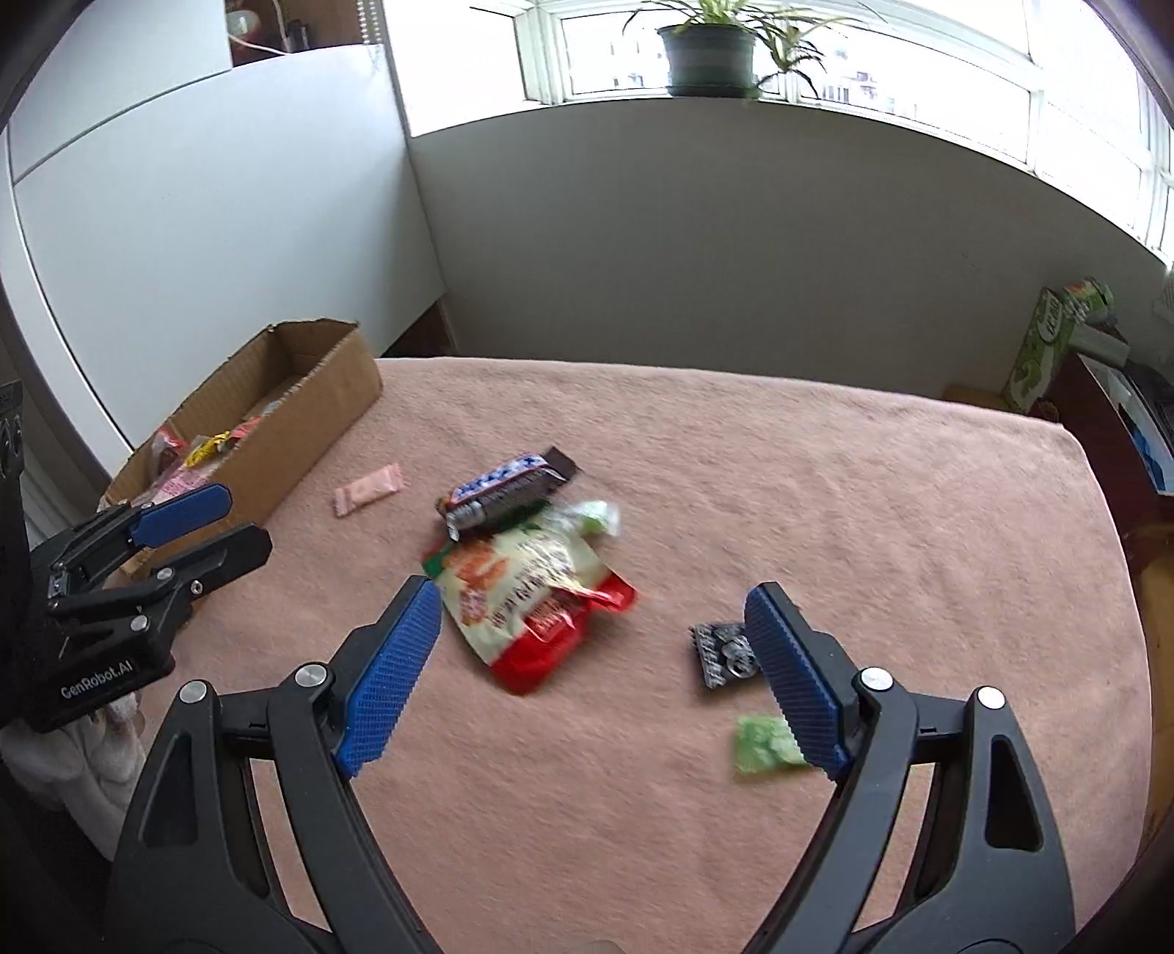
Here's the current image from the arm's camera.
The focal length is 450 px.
(1) From the camera's viewpoint, would 'go left of the green candy at (768, 745)' be a good hint for finding the red-and-white pouch?
Solution: yes
(2) If the robot grabbed the dark wrapper when it meant to grab the red-and-white pouch, did it err to the left or right?
Solution: right
(3) Taking x to grow rightward, would the offset dx = x_object - x_centre for the green candy at (768, 745) be negative or positive?
Solution: positive
